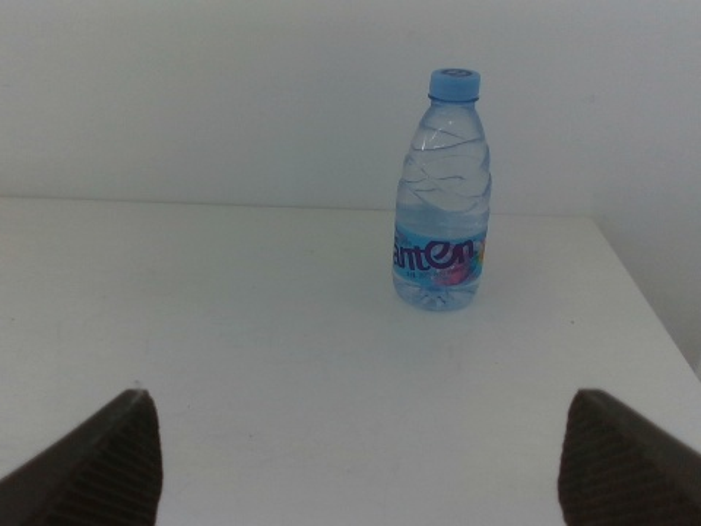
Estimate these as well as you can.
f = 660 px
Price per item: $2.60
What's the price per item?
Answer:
The price per item is $2.60.
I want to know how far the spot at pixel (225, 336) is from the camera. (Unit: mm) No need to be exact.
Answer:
444 mm
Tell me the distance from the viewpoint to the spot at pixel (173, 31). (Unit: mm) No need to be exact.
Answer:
577 mm
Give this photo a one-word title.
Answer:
Bottle
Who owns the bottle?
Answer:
I can't tell who owns the bottle from the photo.
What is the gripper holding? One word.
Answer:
Nothing
